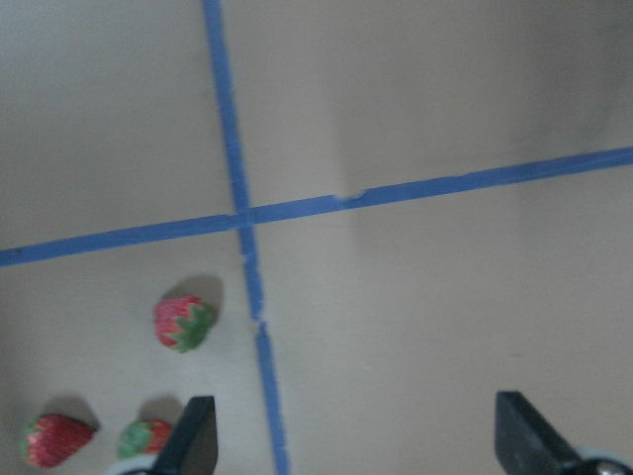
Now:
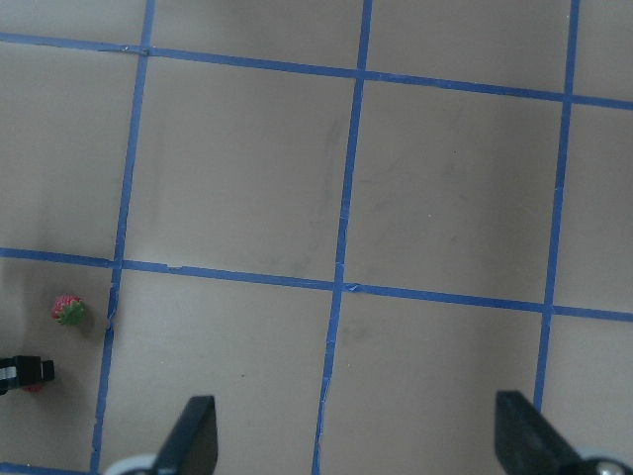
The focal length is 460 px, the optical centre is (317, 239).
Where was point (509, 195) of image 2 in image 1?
out of view
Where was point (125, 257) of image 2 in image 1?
[255, 202]
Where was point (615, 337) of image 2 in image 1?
out of view
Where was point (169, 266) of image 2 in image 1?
[338, 197]
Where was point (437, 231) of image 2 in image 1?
out of view
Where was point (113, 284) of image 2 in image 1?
[246, 257]
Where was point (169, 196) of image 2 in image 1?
[302, 59]
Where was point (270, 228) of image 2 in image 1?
[518, 67]
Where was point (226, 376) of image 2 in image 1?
[491, 365]
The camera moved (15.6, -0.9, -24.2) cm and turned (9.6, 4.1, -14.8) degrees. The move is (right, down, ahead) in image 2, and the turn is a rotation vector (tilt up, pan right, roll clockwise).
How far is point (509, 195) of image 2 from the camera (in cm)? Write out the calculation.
In image 1: out of view, so can't triangulate
Depth by eye ≈ 51.1 cm
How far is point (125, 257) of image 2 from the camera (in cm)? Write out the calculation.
In image 1: (255, 202)
Lens distortion: small
With the camera's turn undone = (255, 202) rotated by (-9.6, -4.1, 14.8) degrees = (223, 259)
Disparity in x = 223 - 125 = 98 px
Pixels from centre = 223 - 317 = -94 px
Depth = (focal length * move right - pixels from centre * move ahead) / disparity = (460 * 15.6 - (-94) * (-24.2)) / 98 = (7176 - 2274.8) / 98 = 4901.2 / 98 = 50.0 cm
